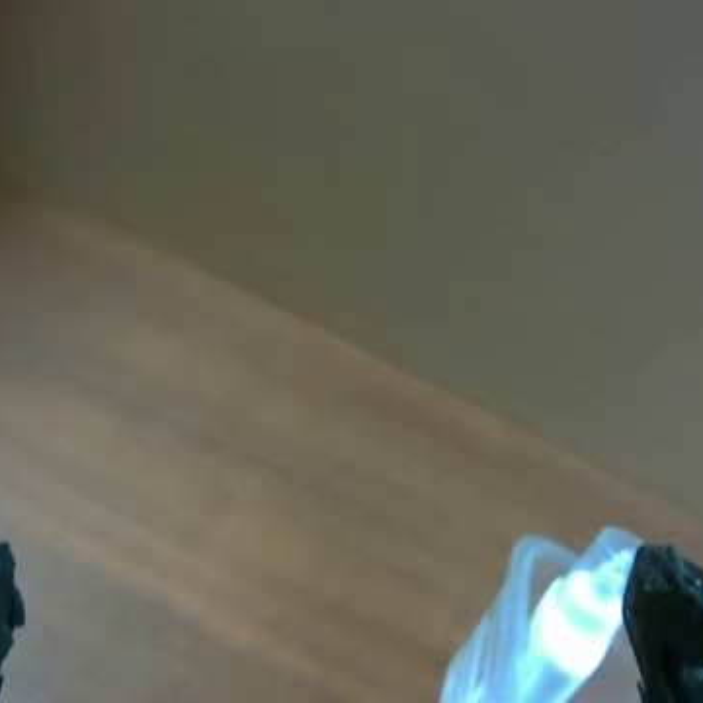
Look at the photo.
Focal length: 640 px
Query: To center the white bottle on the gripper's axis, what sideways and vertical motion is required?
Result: Right 100 mm / down 178 mm
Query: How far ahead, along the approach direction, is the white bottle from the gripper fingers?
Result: 126 mm
